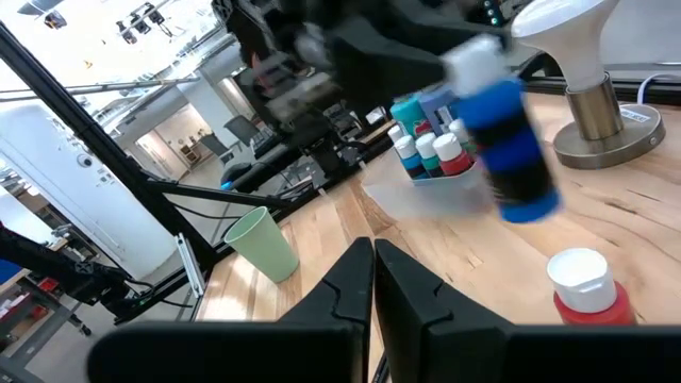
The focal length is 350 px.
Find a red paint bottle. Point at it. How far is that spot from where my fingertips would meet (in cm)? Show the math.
Where the fingertips would meet: at (374, 251), depth ~ 10.9 cm
Red paint bottle: at (454, 160), depth ~ 39.2 cm
Ahead = object depth - fingertip depth = 39.2 - 10.9 = 28.3 cm
Right of the fingertips ~ 11.8 cm
Down from the fingertips ~ -5.6 cm
Straight-line distance = sqrt(ahead**2 + right**2 + down**2) = sqrt(28.3**2 + 11.8**2 + (-5.6)**2) = 31.2 cm
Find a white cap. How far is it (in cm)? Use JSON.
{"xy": [578, 269], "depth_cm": 17.5}
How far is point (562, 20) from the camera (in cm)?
29.9
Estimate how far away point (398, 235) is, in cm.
47.6
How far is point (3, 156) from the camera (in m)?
3.209
